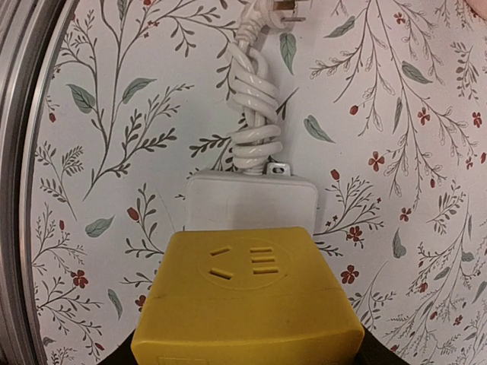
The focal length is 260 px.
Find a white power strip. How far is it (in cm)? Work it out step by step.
Position in the image: (225, 201)
Edge pixels: (186, 199), (317, 204)
Size in pixels = √((317 − 186)² + (204 − 199)²) = 131 px
Actual size ≈ 7.6 cm
Depth = focal length × actual size / size in pixels = 260 × 7.6 / 131 = 15.1 cm
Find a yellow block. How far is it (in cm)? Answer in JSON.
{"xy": [239, 296], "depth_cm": 6.6}
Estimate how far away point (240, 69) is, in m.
0.147
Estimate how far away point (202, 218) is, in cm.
14.9
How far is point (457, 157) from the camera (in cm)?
18.2
